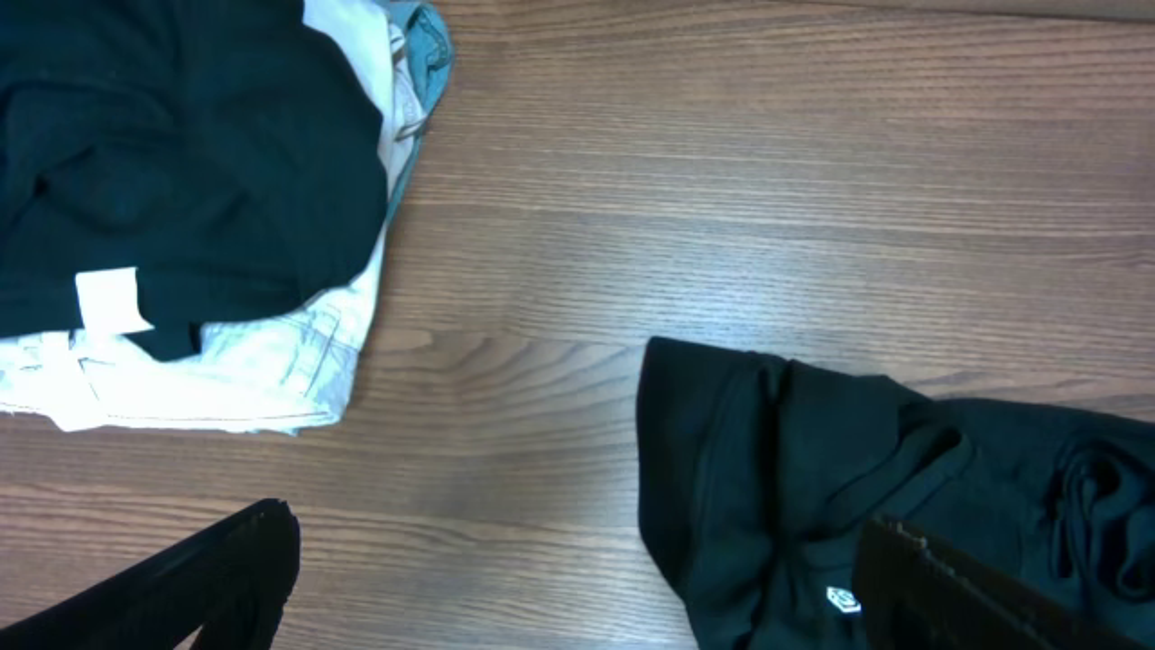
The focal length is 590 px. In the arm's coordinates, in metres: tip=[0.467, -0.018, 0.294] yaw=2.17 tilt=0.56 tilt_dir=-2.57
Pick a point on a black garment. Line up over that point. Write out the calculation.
Black garment: at (791, 450)
Going straight down, the gripper lands at: (569, 422)
Gap right in the image ~ 0.129 m
Gap up in the image ~ -0.012 m
Image right, in the arm's axes = (cos(yaw), sin(yaw)) = (cos(2.17), sin(2.17)) = (-0.564, 0.826)
Image up, in the arm's axes = (-sin(yaw), cos(yaw)) = (-0.826, -0.564)
Move = gap right * image right + gap up * image up = 0.129 * (-0.564, 0.826) + (-0.012) * (-0.826, -0.564) = (-0.063, 0.113) m
New position = tip + move = (0.467, -0.018) + (-0.063, 0.113) = (0.404, 0.095) m
Length of the move = sqrt((-0.063)**2 + 0.113**2) = 0.129 m
Already lined up (within 0.02 m)? 0.129 >= 0.02, so no
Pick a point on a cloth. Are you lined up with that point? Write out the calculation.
Cloth: at (266, 380)
Going straight down, the gripper lands at: (569, 422)
Gap right in the image ~ -0.159 m
Gap up in the image ~ 0.025 m
Image right, in the arm's axes = (cos(yaw), sin(yaw)) = (cos(2.17), sin(2.17)) = (-0.564, 0.826)
Image up, in the arm's axes = (-sin(yaw), cos(yaw)) = (-0.826, -0.564)
Move = gap right * image right + gap up * image up = -0.159 * (-0.564, 0.826) + 0.025 * (-0.826, -0.564) = (0.069, -0.145) m
New position = tip + move = (0.467, -0.018) + (0.069, -0.145) = (0.536, -0.163) m
Length of the move = sqrt(0.069**2 + (-0.145)**2) = 0.161 m
Lined up (within 0.02 m)? 0.161 >= 0.02, so no
